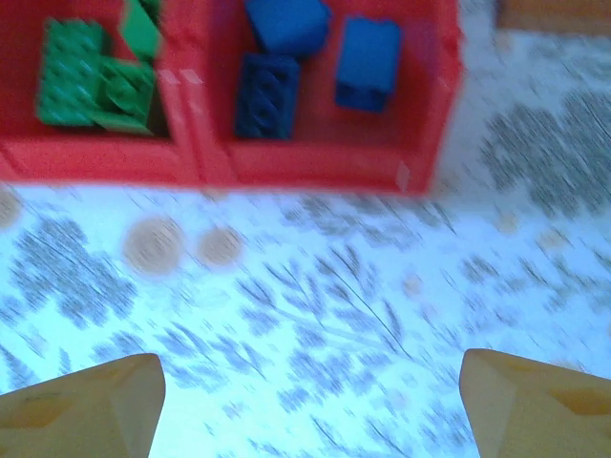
Should a centred tool travel towards or away from the right side of the frame to grab the green brick at column 140, row 33?
(A) towards (B) away from
=> B
After a vertical flip of this frame, where would the green lego at column 74, row 43 appear: right or left?
(A) right (B) left
=> B
If the green lego at column 74, row 43 is pushed straight away from the blue brick at column 289, row 28, which way does the green lego at column 74, row 43 slide in the image, left or right?
(A) right (B) left
=> B
